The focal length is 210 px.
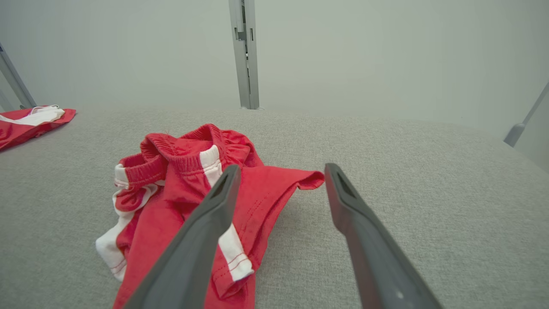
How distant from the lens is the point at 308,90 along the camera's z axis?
0.752 meters

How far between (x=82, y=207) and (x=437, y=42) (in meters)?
0.893

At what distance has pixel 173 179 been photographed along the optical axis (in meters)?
0.185

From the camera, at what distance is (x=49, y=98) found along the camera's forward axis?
3.047 ft

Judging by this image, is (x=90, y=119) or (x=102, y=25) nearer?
(x=90, y=119)

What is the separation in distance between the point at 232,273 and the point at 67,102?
123.5cm

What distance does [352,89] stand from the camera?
0.728m

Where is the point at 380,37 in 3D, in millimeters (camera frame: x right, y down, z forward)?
(321, -355, 632)

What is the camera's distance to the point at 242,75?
0.756 m

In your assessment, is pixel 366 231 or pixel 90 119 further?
pixel 90 119

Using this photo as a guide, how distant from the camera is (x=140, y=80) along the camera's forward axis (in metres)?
0.821

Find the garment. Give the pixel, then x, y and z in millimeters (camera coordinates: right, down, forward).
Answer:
(185, 202), at (-78, 42, 184)

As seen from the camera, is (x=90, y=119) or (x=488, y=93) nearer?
(x=90, y=119)

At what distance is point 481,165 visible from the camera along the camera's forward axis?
0.295m

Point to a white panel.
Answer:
(30,120)

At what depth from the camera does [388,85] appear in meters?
0.705

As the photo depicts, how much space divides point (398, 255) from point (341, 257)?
5.49 inches

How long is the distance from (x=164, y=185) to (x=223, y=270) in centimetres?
9.0

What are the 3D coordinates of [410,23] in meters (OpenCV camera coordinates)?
(0.395, -0.382, 0.603)
